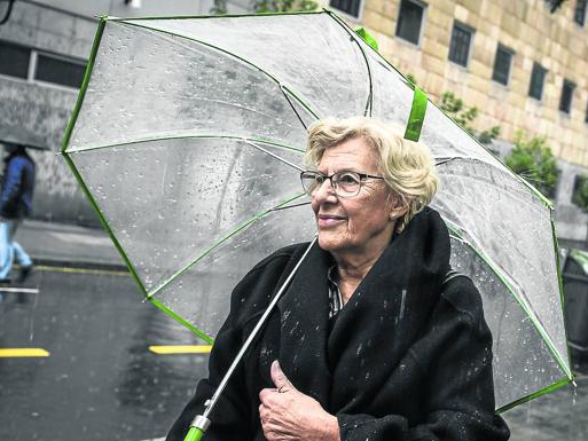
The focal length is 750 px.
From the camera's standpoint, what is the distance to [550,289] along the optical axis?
2.54 m

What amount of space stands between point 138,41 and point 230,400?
1202 millimetres

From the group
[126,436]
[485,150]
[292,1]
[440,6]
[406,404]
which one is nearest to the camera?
[406,404]

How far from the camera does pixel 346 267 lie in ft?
7.35

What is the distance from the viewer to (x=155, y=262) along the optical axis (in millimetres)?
2747

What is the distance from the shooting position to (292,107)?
8.66 ft

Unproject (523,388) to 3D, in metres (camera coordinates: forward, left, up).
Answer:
(2.57, -0.78, -0.57)

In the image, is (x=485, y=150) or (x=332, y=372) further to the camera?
(x=485, y=150)

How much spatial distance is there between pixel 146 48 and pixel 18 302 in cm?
711

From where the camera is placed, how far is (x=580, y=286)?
9.62m

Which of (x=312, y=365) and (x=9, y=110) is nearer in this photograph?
(x=312, y=365)

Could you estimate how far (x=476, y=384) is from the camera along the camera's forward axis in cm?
197

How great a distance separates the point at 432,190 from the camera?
223 cm

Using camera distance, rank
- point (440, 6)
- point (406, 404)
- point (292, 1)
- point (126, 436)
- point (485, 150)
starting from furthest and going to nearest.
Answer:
point (440, 6) → point (292, 1) → point (126, 436) → point (485, 150) → point (406, 404)

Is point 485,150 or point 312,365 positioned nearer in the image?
point 312,365

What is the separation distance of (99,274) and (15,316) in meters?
4.03

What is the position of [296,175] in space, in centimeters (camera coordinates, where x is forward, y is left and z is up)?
(280, -1, 17)

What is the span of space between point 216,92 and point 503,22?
82.3 feet

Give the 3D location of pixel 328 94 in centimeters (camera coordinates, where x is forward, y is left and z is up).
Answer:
(248, -11, 41)

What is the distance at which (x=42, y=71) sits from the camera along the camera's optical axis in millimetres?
16935

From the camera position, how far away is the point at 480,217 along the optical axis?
8.35ft

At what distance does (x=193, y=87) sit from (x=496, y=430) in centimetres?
151

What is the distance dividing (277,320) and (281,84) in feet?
2.76
